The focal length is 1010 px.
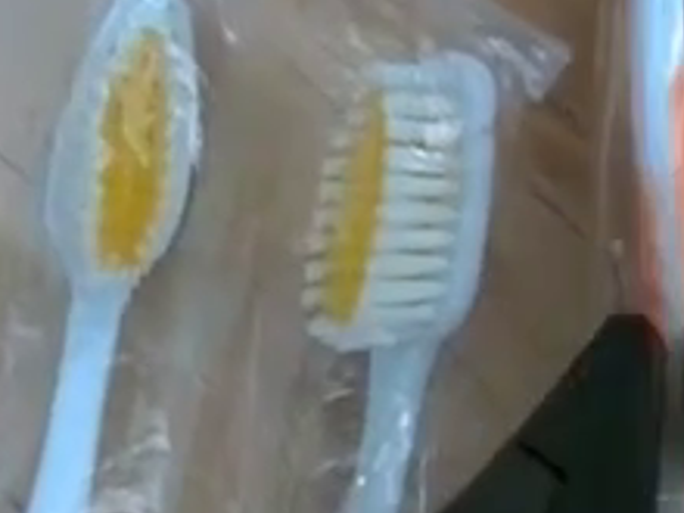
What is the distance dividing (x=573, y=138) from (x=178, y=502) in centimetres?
6.2

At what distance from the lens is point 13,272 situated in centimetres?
12.8

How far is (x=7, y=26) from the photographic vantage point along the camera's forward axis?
12.5 centimetres

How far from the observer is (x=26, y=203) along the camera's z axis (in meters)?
0.127

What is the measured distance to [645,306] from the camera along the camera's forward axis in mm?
108

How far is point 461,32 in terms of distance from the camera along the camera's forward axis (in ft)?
0.371

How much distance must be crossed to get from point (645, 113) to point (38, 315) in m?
0.073

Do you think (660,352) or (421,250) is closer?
(660,352)

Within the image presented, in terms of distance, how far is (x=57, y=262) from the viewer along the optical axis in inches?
4.97

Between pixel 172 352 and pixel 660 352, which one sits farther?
pixel 172 352

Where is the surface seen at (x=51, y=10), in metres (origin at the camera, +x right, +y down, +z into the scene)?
(-0.032, -0.028, 0.124)

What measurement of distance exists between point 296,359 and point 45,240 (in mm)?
32

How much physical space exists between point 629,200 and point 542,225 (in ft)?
0.034

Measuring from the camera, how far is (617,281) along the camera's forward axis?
0.111 meters

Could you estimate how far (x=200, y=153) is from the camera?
0.121 m

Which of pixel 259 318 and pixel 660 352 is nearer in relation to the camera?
pixel 660 352

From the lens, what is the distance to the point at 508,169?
11.3cm

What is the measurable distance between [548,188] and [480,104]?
0.48 inches

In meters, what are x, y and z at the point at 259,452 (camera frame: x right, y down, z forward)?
(-0.009, 0.022, 0.123)

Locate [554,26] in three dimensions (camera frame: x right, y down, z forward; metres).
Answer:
(0.024, -0.026, 0.110)
